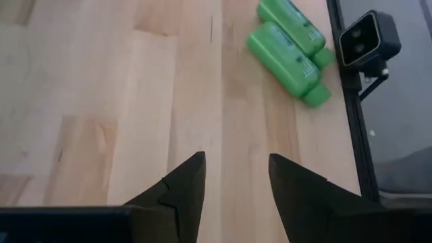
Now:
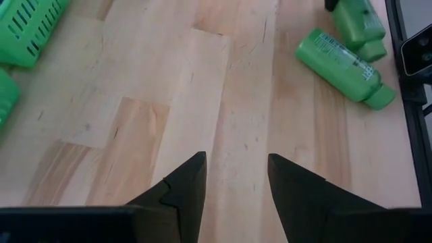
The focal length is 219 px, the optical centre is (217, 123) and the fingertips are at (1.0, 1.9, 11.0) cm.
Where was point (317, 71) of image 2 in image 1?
[267, 64]
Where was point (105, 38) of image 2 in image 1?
[32, 47]
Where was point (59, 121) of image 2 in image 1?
out of view
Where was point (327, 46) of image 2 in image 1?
[276, 39]
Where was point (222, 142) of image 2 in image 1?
[176, 149]
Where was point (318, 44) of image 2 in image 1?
[268, 36]
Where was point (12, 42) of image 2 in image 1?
out of view
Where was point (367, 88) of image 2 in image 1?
[305, 84]
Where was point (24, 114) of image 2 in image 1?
out of view
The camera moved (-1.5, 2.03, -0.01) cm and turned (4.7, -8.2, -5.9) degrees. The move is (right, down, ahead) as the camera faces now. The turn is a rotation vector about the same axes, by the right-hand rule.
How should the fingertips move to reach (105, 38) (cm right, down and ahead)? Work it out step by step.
In image 1: (32, 47)
Lens distortion: small
Corrected for the turn = (32, 47) rotated by (-4.7, 8.2, 5.9) degrees = (90, 58)
Shift in y = 58 - 38 = 20 px
Pixels from centre = 58 - 123 = -65 px
Depth = (focal length * move down - pixels from centre * move ahead) / shift = (219 * 2.03 - (-65) * (-0.01)) / 20 = (444.57 - 0.65) / 20 = 443.92 / 20 = 22.2 cm
Right of the camera ~ -11.5 cm
Down from the camera ~ -8.7 cm
From the fingertips = (right, down, depth) - fingertips = (-11.5, -8.7, 22.2) - (1.0, 1.9, 11.0) = (-12.5, -10.6, 11.2) cm
Between the fingers? no
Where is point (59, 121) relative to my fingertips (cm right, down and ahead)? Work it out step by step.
In image 1: out of view, so can't triangulate
Depth ~ 17.9 cm
Right of the camera ~ -13.1 cm
Down from the camera ~ -0.2 cm
From the fingertips = (right, down, depth) - fingertips = (-13.1, -0.2, 17.9) - (1.0, 1.9, 11.0) = (-14.1, -2.1, 6.9) cm
Between the fingers? no
